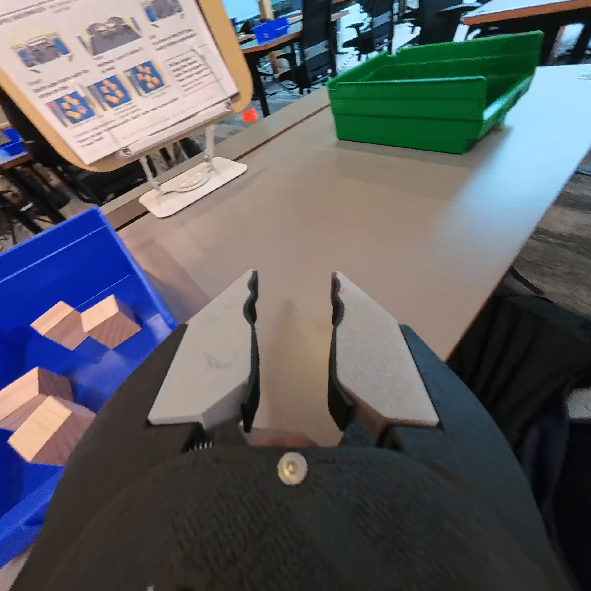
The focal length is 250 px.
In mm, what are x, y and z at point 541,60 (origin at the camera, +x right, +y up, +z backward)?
(1253, 1198, -1264)

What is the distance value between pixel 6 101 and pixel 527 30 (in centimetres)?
258.0

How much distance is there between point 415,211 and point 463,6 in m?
2.074

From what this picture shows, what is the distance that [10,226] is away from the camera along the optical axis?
2.398 m

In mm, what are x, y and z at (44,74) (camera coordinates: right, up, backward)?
(-327, 288, -323)

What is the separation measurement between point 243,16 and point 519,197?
710.4 centimetres

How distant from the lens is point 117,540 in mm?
41

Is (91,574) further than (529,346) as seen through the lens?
No

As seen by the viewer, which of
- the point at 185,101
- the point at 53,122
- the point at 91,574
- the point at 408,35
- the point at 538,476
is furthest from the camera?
the point at 408,35

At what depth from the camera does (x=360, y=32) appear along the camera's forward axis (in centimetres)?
298.5

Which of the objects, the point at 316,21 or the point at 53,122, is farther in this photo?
the point at 316,21

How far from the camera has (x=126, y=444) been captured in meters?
0.057

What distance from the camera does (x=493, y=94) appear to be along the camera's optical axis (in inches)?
18.44

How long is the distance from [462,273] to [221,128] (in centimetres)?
431.6

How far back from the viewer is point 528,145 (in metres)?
0.387

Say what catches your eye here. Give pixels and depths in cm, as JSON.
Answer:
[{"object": "green plastic bin", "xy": [416, 111], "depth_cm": 40.6}, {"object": "white stand", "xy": [192, 182], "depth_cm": 54.3}, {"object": "bare grey tabletop", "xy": [367, 204], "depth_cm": 37.6}, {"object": "blue plastic bin", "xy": [73, 255], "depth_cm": 33.4}]

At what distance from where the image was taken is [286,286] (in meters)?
0.305

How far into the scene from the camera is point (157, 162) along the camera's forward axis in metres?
3.051
